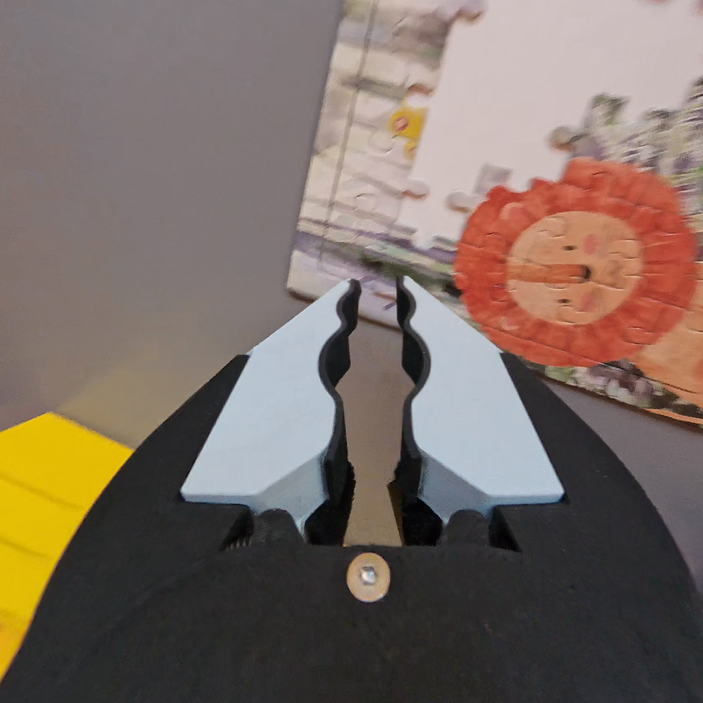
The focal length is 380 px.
### Next: point <124, 240> or point <693, 461>, which is closer to the camera?
It looks like point <693, 461> is nearer.

### From where the camera is, is point <139, 240> the more distant one compared to point <547, 616>? Answer yes or no.
Yes

### Figure out whether point <58, 283> or point <392, 9> is nearer the camera.
Pretty sure it's point <392, 9>.

